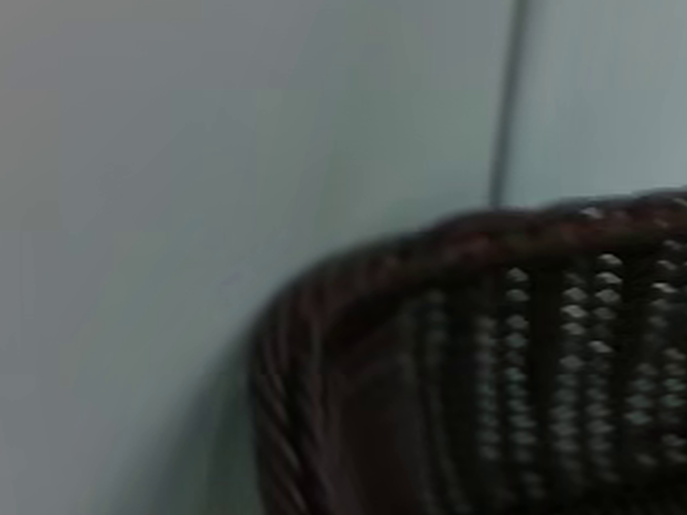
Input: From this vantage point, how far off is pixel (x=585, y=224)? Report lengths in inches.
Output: 15.2 inches
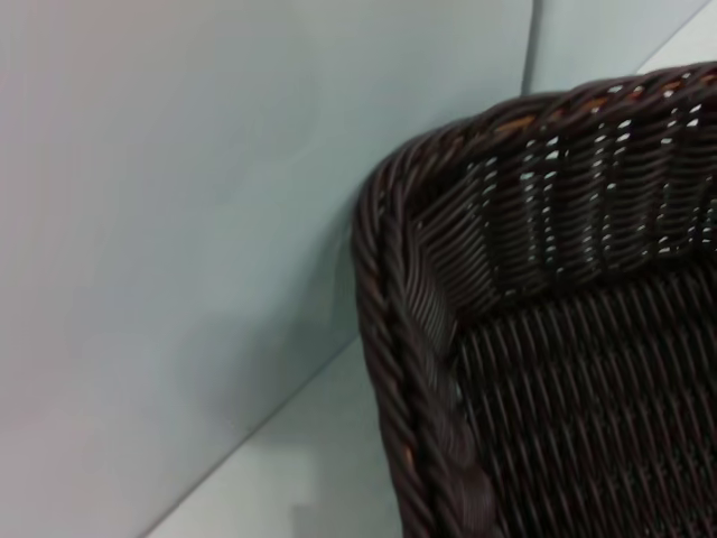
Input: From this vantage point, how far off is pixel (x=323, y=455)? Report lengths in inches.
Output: 12.7 inches
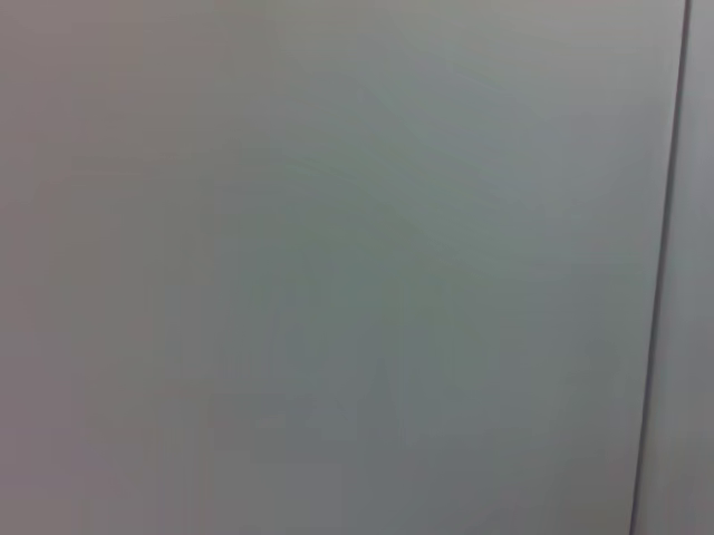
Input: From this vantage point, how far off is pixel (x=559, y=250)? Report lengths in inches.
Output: 15.1 inches
